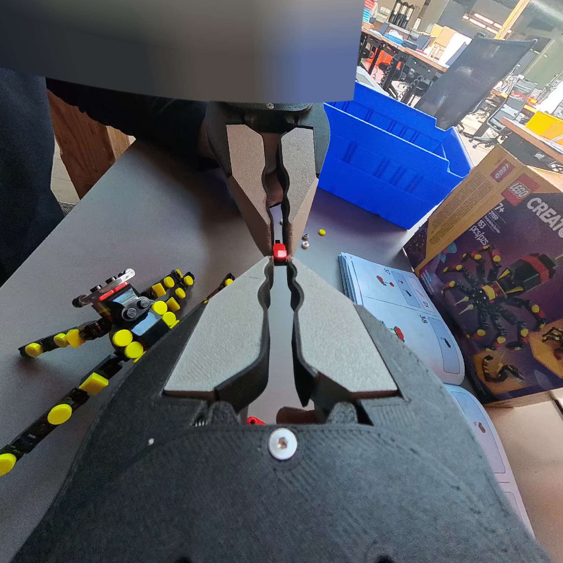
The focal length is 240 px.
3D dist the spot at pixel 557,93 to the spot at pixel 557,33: 1961mm
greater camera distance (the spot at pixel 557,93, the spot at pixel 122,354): The spot at pixel 557,93
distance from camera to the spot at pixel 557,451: 202mm
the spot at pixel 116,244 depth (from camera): 207mm
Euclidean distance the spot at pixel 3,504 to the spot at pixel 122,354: 81mm
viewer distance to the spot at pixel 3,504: 108mm
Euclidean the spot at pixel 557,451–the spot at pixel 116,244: 419mm
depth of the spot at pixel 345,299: 99mm
